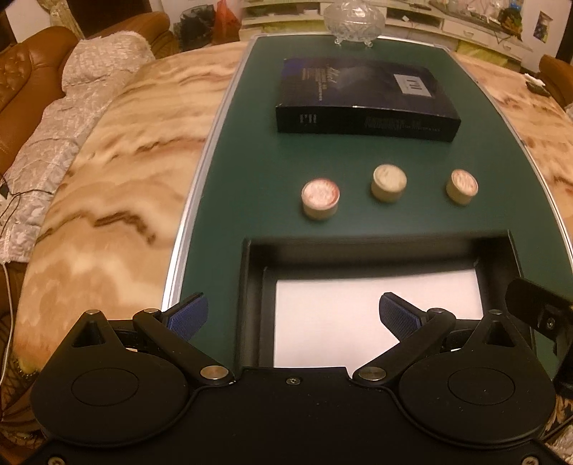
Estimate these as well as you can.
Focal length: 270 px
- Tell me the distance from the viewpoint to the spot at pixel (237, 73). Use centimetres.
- 47.8 cm or so.
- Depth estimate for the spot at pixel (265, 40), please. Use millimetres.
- Somewhere near 575 mm.
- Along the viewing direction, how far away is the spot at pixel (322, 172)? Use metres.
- The depth is 0.330 m.
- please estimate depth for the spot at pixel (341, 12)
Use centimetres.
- Close to 45.3 cm.
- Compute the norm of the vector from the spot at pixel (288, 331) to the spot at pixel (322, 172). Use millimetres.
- Roughly 196 mm in a straight line.
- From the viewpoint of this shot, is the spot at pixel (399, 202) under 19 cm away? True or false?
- false
